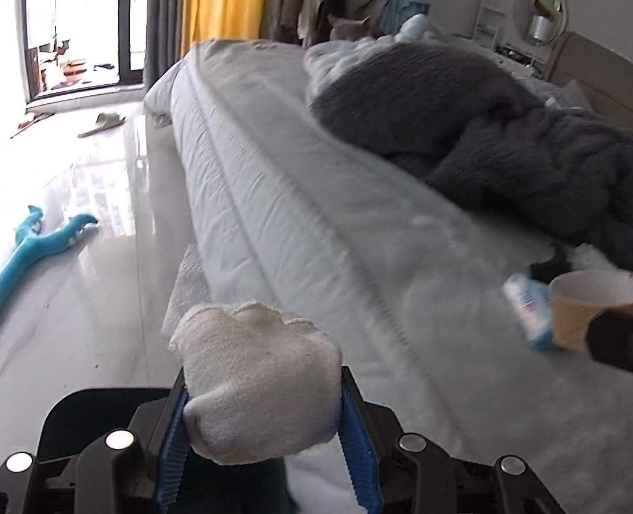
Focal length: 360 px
200 mm — is the bed near (326,248) closer than that to the camera?
A. No
B. Yes
A.
I need to know: is the point at (338,7) nearer the camera than the point at (427,107) is?
A. Yes
B. No
B.
Please identify which of the point at (224,4) and the point at (62,184) is nearest the camera.
A. the point at (62,184)
B. the point at (224,4)
A.
how much behind the point at (271,130) is the point at (62,111)
A. 1642 mm
B. 1109 mm
B.
